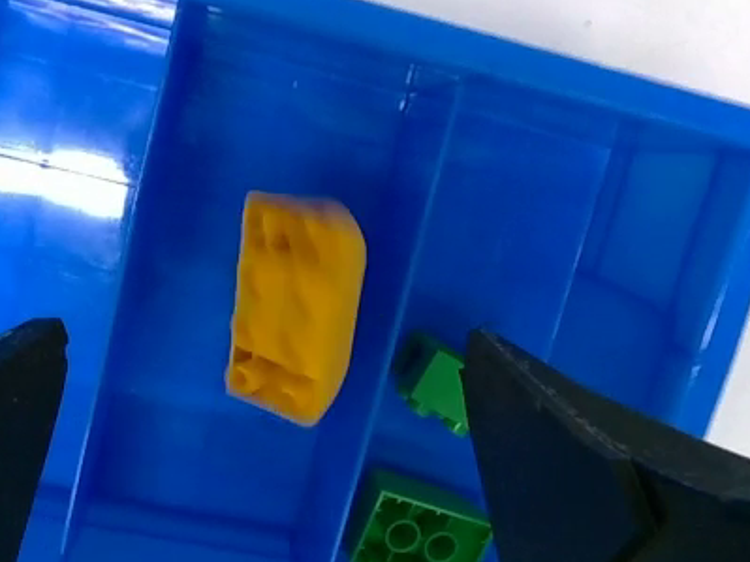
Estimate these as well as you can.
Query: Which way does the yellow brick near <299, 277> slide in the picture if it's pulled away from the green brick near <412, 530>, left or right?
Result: Left.
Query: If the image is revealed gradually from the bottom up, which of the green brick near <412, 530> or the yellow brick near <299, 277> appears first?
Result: The green brick.
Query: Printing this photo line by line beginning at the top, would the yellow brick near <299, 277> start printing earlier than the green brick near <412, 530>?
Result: Yes.
